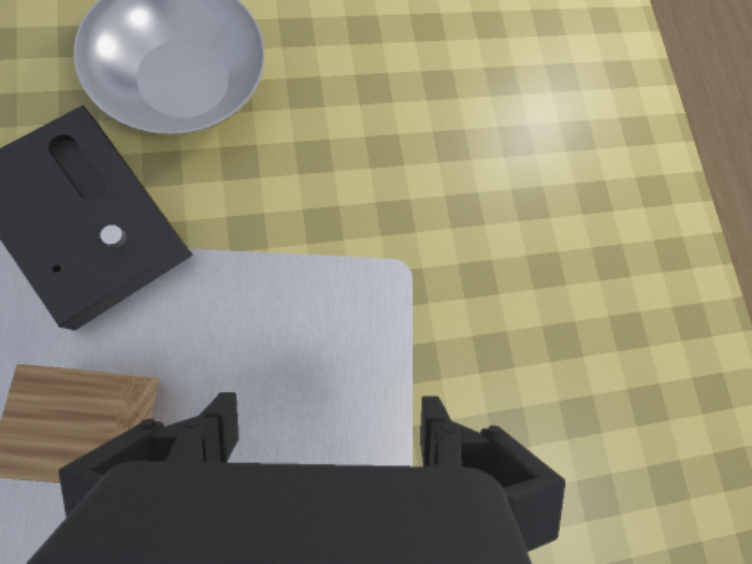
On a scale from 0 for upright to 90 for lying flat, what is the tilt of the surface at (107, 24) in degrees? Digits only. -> 39
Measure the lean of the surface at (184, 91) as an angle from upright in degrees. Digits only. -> 90
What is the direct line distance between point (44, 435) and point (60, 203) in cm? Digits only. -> 13
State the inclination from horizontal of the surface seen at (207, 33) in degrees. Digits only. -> 33
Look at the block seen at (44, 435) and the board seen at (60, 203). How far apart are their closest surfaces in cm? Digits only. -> 2
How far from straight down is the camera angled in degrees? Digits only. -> 15
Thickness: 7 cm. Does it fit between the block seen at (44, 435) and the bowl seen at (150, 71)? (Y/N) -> Y
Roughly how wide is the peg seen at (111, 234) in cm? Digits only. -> 1
